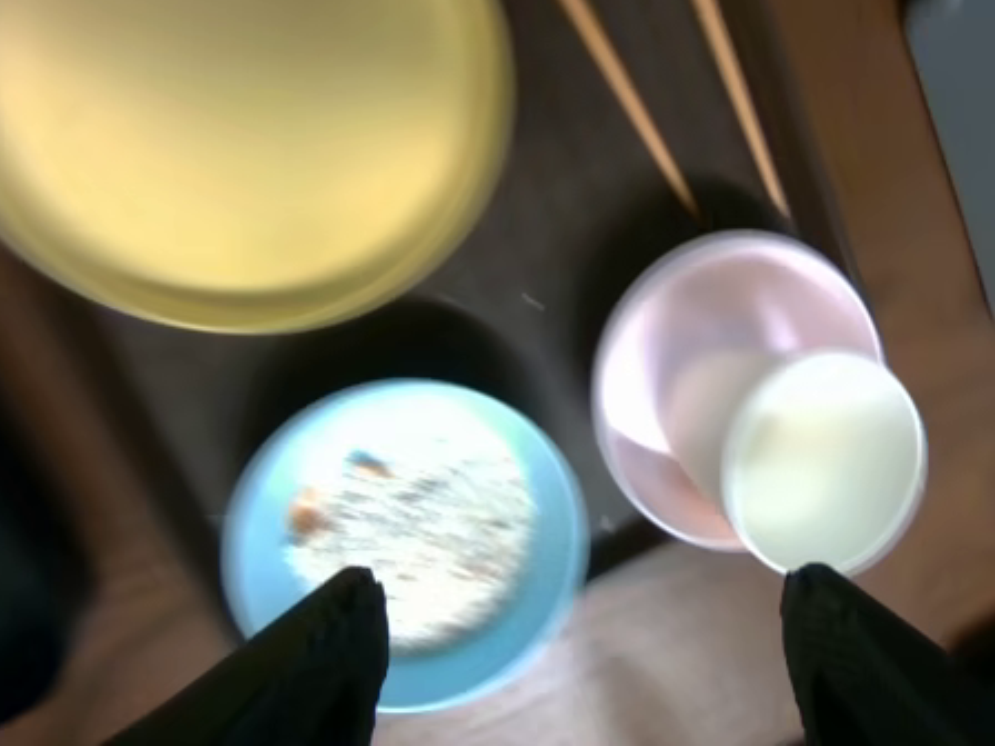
If you covered the half of the photo that doesn't show the part of the yellow plate at (214, 112), which half would stay visible, left or right?
Answer:
left
Which side edge, left or right, would the white cup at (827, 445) leave the frame through if it took the longest horizontal path out?
Answer:
left
If the image were mistakenly rotated 180 degrees, which side of centre would the white cup land on, left or right?
Answer:
left
